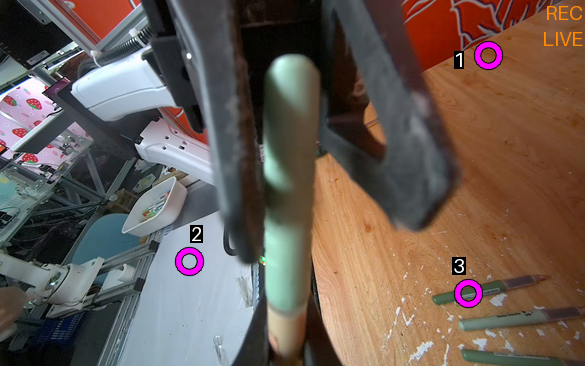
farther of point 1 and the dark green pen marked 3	point 1
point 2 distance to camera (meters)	0.555
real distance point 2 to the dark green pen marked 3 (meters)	0.581
